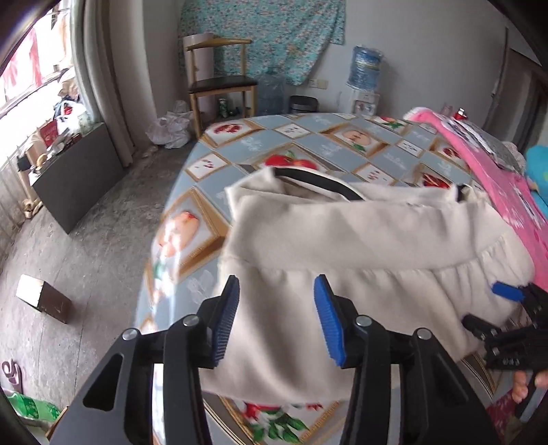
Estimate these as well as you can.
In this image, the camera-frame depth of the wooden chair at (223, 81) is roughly 100.4 cm.
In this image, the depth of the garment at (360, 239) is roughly 19.9 cm.
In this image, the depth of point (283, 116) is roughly 46.8 cm.
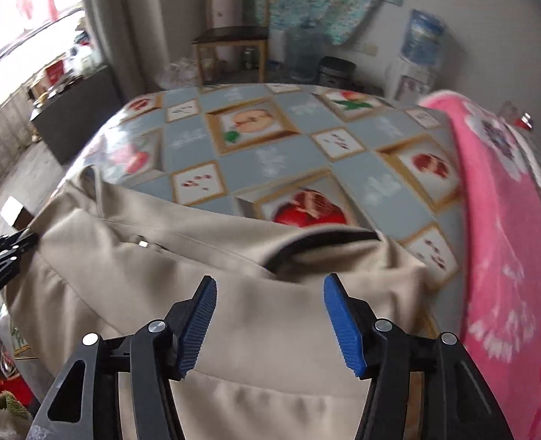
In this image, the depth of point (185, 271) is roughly 18.4 cm.
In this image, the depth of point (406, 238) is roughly 21.9 cm.
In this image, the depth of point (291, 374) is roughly 14.6 cm.
